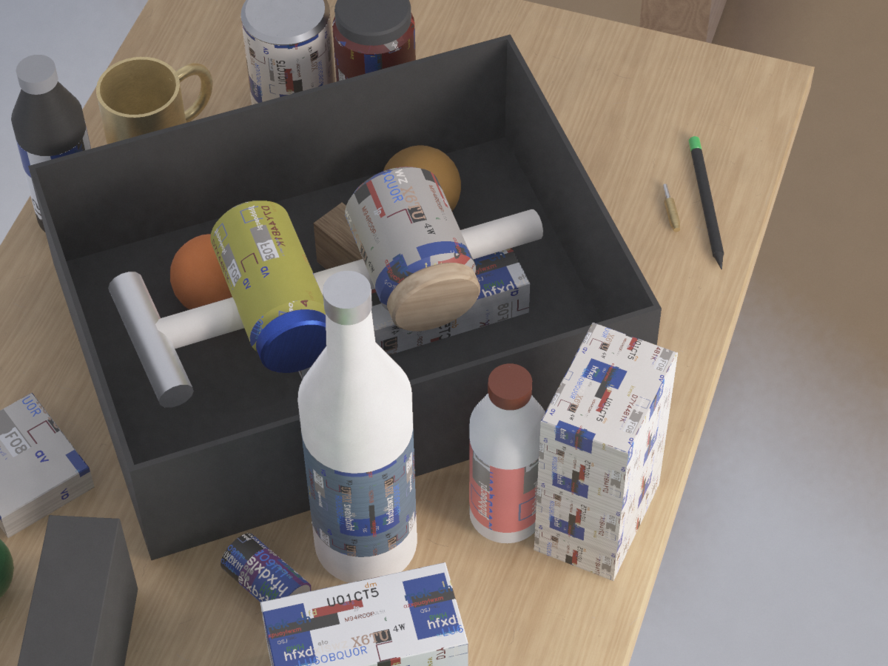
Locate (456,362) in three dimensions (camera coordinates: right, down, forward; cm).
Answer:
(1.0, 2.3, 159.1)

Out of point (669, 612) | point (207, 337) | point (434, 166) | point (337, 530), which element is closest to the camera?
point (337, 530)

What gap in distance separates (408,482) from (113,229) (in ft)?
1.286

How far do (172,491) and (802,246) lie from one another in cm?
160.4

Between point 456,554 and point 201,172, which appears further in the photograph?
point 201,172

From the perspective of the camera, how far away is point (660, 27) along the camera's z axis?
303.0 cm

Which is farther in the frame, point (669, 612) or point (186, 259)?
point (669, 612)

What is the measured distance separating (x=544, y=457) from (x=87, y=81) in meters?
1.838

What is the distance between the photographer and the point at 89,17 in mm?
3142

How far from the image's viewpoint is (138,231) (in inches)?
65.31

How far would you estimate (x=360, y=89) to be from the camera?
1.623 m

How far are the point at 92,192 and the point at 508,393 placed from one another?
425mm

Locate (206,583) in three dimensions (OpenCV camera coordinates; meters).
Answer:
(-0.173, 0.183, 1.477)

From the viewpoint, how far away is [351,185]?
170.2 centimetres

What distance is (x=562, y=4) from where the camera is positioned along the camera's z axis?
3.150 m

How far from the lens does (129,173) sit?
1.602m

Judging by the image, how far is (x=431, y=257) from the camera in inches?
59.19

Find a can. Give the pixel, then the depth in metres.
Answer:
(287, 46), 1.660 metres
